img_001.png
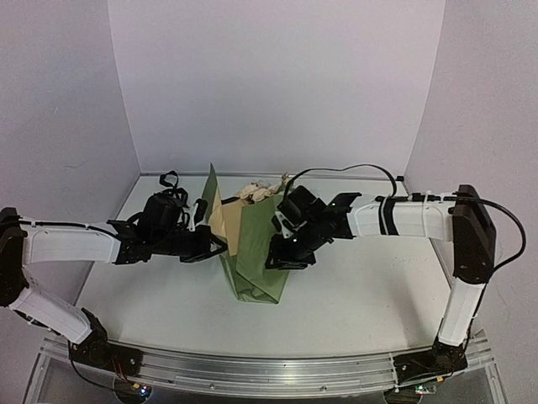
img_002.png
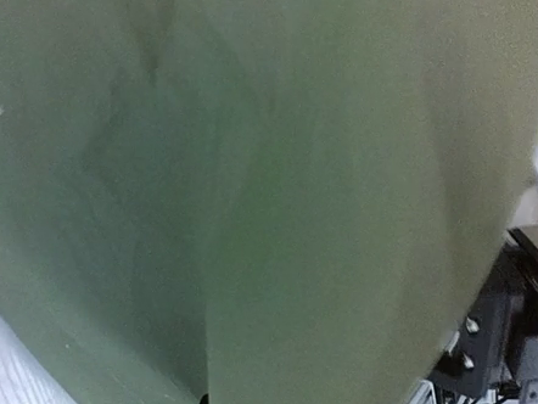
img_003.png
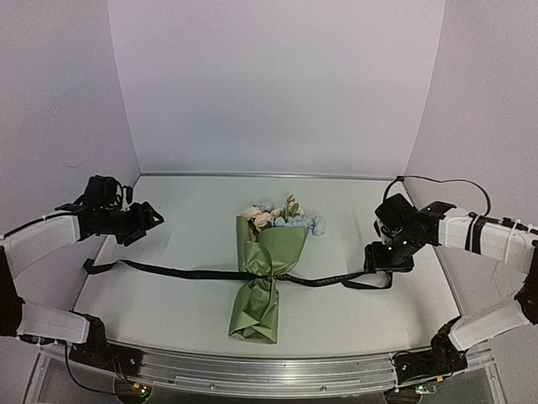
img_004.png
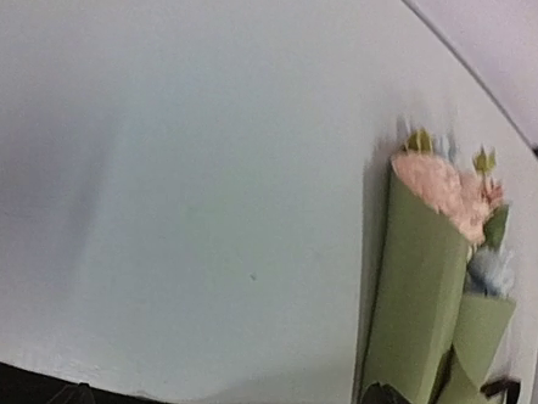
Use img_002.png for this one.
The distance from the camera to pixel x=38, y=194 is 178mm.
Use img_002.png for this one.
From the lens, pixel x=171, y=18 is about 206mm away.
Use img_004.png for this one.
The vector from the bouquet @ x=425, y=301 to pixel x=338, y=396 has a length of 104mm.
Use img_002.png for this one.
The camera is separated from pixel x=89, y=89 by 193mm.
